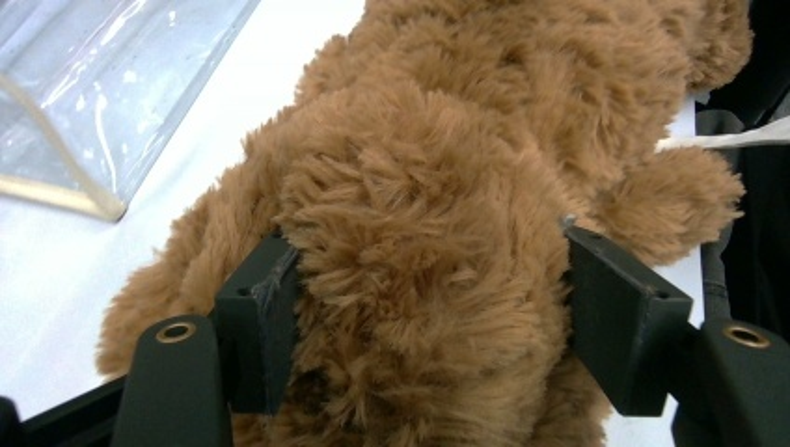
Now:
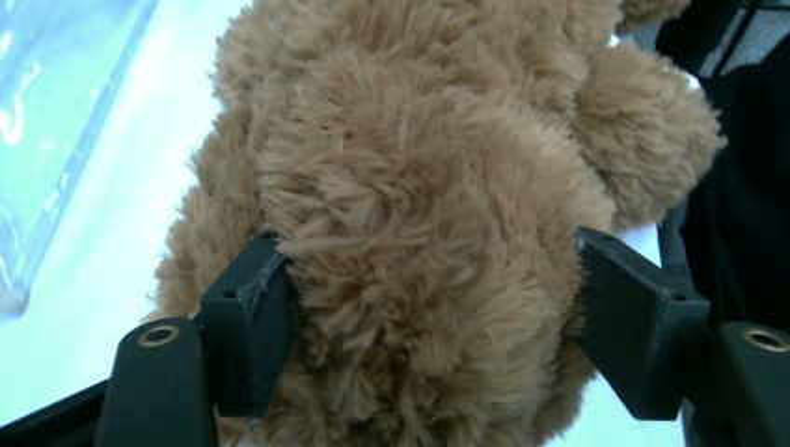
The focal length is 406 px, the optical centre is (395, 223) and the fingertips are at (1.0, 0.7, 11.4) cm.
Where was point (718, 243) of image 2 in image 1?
[759, 270]
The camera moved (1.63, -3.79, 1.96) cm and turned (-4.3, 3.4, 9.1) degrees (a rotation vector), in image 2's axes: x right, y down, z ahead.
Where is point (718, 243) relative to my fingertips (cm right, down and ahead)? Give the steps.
In image 1: (759, 270)
Lens distortion: small
With the camera's turn undone = (759, 270) rotated by (4.3, -3.4, -9.1) degrees = (718, 185)
Parallax in y = 185 - 243 = -58 px
Pixels from centre = 185 - 223 = -38 px
Depth = (focal length * move down - pixels from centre * move ahead) / parallax = (406 * (-3.79) - (-38) * 1.96) / (-58) = (-1538.74 - (-74.48)) / (-58) = -1464.26 / (-58) = 25.2 cm
Right of the camera: about 20.3 cm
Down from the camera: about 1.2 cm
From the fingertips = (right, down, depth) - fingertips = (20.3, 1.2, 25.2) - (1.0, 0.7, 11.4) = (19.3, 0.5, 13.8) cm
Would the fingertips close on that exact spot? no
